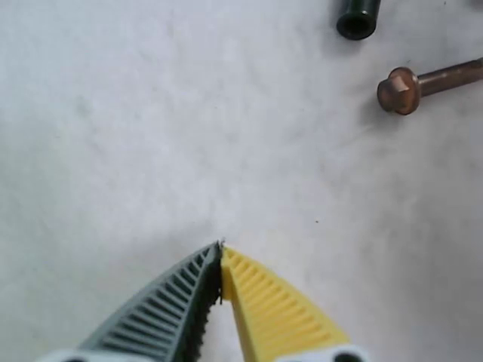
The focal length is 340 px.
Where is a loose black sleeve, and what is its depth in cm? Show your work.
Position in the image: (357, 16)
Edges: (337, 20), (376, 20)
Size in the image = 376 - 337 = 39 px
Real size ≈ 1.8 cm
Distance = focal length * real size / size in the image = 340 * 1.8 / 39 = 15.7 cm
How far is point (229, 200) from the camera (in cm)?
15.2
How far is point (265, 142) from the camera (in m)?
0.158
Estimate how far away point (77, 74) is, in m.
0.171
